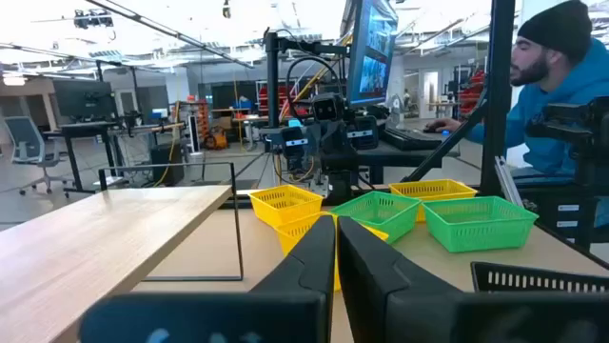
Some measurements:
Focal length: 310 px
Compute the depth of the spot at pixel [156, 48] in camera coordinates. 3912 millimetres
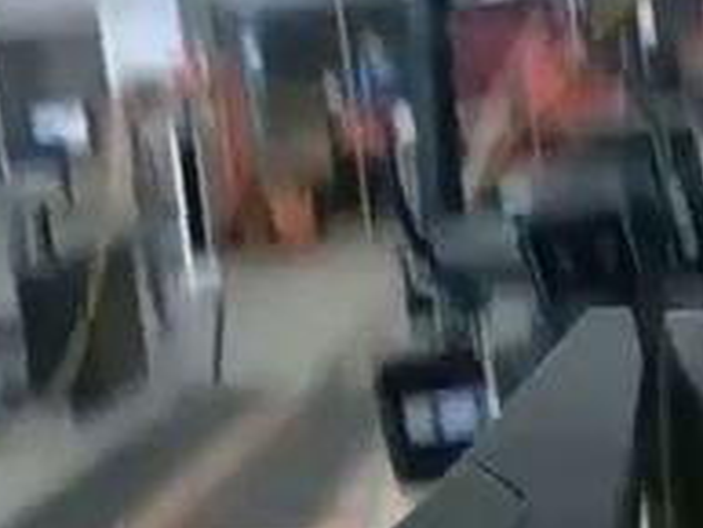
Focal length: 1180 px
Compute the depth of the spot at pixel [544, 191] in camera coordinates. 460 millimetres
